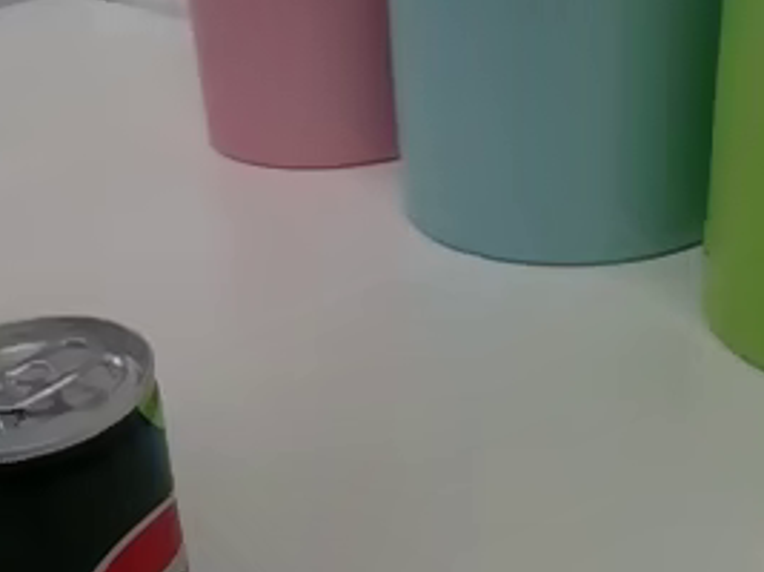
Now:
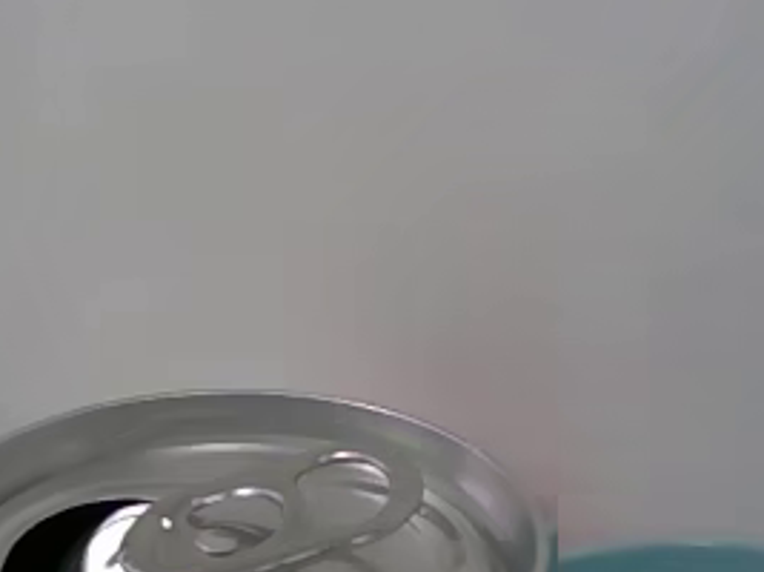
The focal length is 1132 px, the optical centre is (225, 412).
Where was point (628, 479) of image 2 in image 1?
out of view
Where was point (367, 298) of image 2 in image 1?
out of view
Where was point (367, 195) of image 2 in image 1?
out of view
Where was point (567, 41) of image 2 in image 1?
out of view
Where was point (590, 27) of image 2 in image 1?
out of view
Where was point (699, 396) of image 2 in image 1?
out of view
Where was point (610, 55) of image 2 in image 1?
out of view
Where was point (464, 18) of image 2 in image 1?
out of view
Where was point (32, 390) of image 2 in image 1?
out of view
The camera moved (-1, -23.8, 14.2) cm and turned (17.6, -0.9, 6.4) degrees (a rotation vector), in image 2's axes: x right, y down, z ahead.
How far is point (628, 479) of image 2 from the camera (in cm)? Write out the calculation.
Same point in image 1: out of view, so can't triangulate
Depth by eye ≈ 43.3 cm
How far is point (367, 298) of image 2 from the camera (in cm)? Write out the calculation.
Same point in image 1: out of view, so can't triangulate
Depth by eye ≈ 51.9 cm
